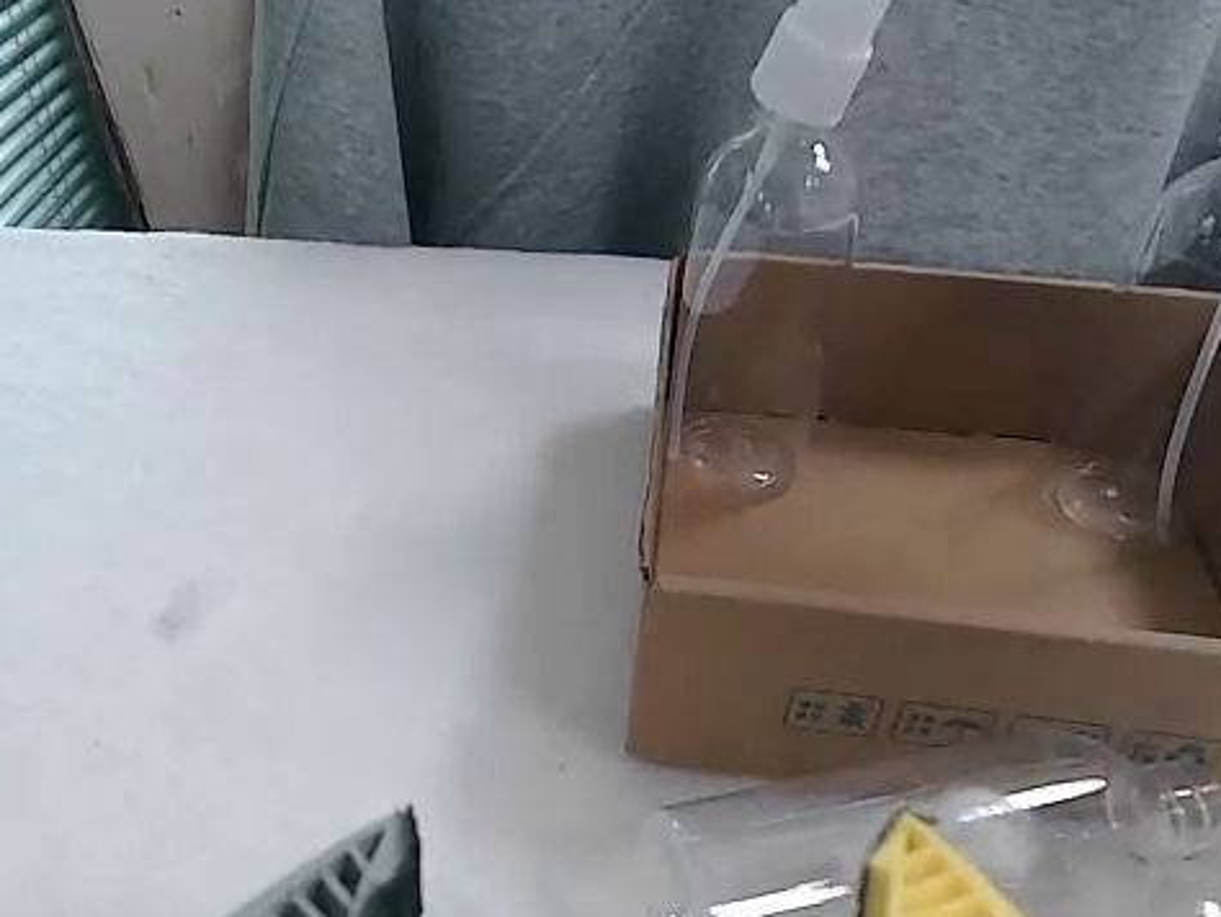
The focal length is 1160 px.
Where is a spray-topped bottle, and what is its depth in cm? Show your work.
Pixel: (779, 194)
Edges: (694, 227), (854, 254)
Size in pixels = sqrt((854 - 694)**2 + (254 - 227)**2) = 162 px
Real size ~ 4.4 cm
Distance from the camera = focal length * real size / size in pixels = 1160 * 4.4 / 162 = 31.5 cm
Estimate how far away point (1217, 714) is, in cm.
23.8
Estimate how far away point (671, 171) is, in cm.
50.8
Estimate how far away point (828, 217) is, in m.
0.306
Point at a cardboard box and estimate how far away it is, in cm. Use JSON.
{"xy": [882, 652], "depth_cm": 24.4}
